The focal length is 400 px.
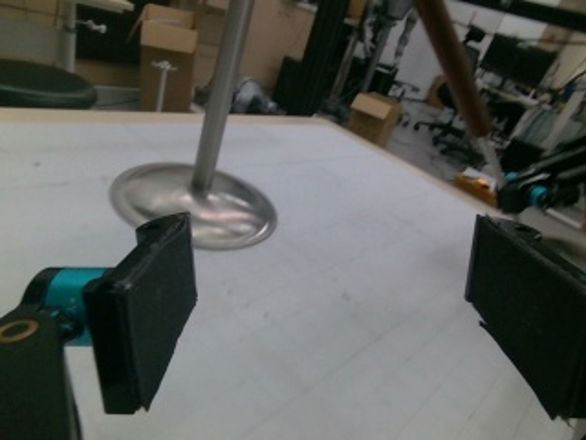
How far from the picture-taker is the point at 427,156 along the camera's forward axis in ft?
11.15

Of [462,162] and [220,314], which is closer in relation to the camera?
[220,314]

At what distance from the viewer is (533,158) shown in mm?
3029

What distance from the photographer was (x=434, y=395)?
24.9 centimetres

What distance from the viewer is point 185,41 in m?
2.01

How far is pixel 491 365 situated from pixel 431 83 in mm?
3985

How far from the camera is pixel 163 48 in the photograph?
2.05 meters

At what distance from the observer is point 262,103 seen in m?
2.54

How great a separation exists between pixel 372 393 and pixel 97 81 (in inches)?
99.87

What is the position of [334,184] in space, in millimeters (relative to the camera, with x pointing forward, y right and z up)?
(504, 52, 45)

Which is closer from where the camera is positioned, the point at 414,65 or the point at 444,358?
the point at 444,358

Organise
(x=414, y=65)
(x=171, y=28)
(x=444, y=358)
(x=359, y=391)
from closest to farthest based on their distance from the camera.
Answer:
(x=359, y=391) < (x=444, y=358) < (x=171, y=28) < (x=414, y=65)

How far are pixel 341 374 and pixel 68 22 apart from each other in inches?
78.96

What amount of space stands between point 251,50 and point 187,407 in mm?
3104

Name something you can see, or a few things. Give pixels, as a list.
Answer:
- brown handle (455,63)

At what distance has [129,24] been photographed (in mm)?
2254

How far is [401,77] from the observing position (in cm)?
377.7

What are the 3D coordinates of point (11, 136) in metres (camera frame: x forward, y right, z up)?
(0.367, -0.261, 0.077)
